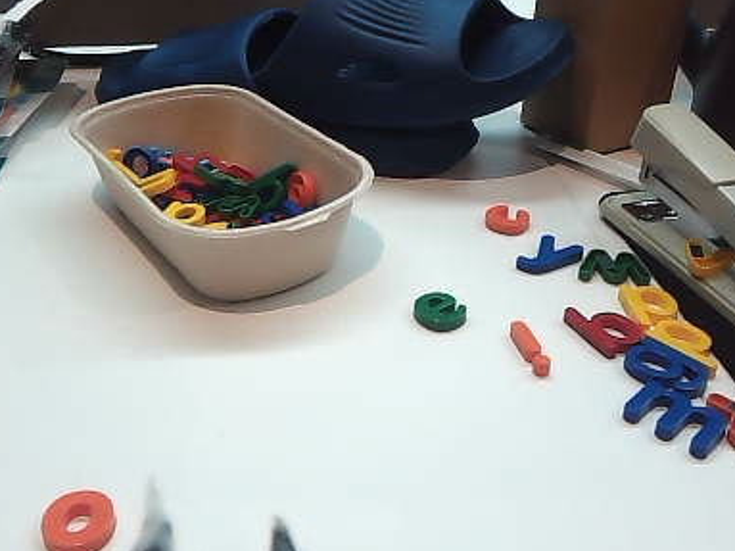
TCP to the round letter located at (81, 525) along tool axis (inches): 5
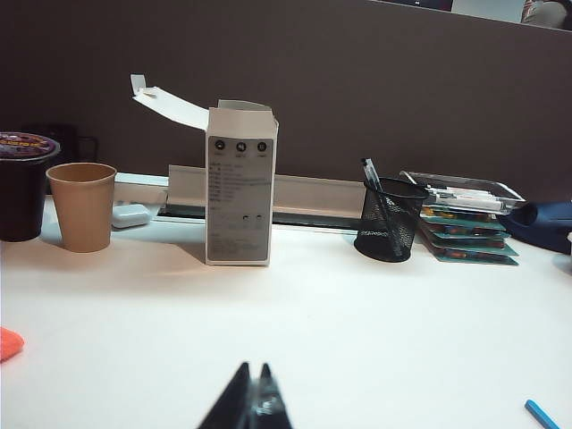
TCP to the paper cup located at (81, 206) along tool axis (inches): 14
